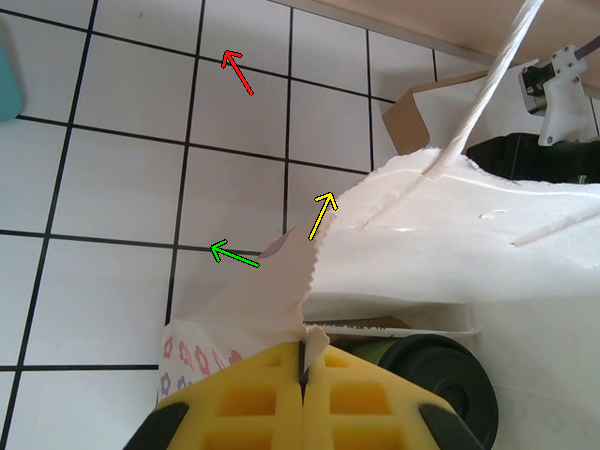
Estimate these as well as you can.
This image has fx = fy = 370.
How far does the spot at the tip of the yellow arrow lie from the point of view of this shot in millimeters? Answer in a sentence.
The camera's distance to the spot at the tip of the yellow arrow comes out to 390 mm.
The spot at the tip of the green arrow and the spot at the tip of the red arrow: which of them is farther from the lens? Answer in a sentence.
Between the spot at the tip of the red arrow and the spot at the tip of the green arrow, the one that lies farther from the camera is the spot at the tip of the red arrow.
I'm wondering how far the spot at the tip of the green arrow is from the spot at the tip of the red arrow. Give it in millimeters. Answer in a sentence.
In the real scene, the spot at the tip of the red arrow and the spot at the tip of the green arrow are separated by 211 mm, point to point.
